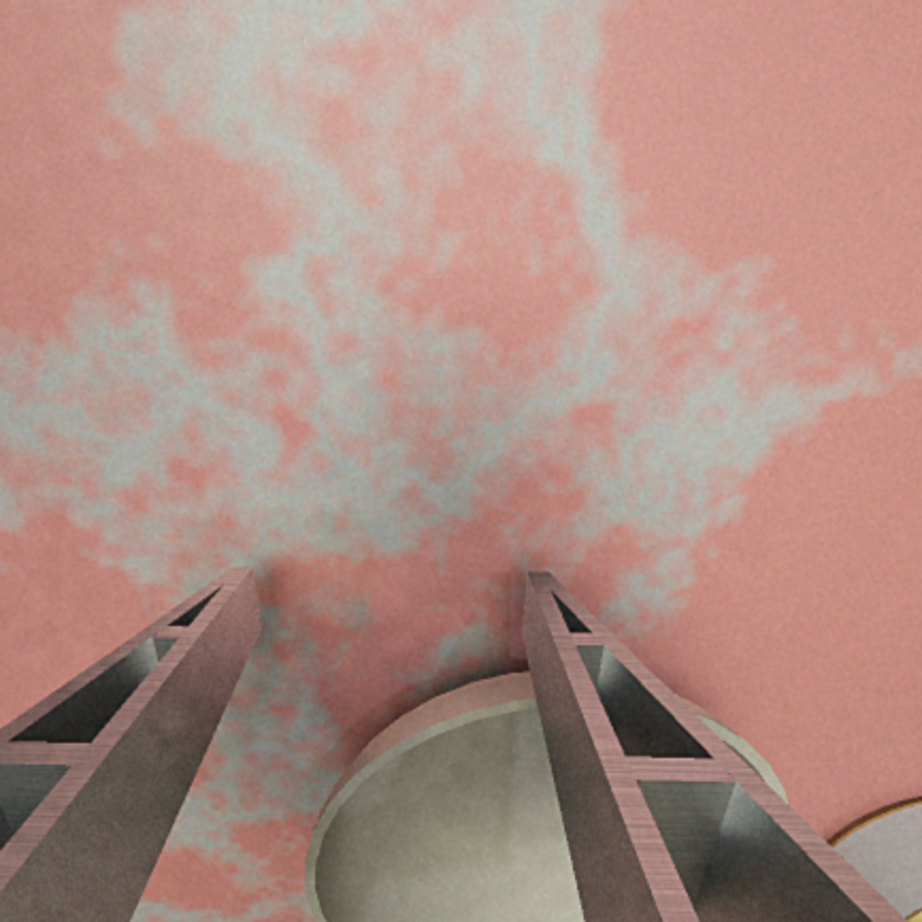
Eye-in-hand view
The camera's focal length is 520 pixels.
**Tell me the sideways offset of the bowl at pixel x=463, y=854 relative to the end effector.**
Right 2.2 centimeters

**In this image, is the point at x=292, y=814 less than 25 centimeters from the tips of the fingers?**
Yes

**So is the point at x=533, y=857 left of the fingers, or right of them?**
Right

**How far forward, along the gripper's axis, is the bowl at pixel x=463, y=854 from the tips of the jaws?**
Approx. 1.8 centimeters

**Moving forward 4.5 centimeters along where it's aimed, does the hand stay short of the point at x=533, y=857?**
No

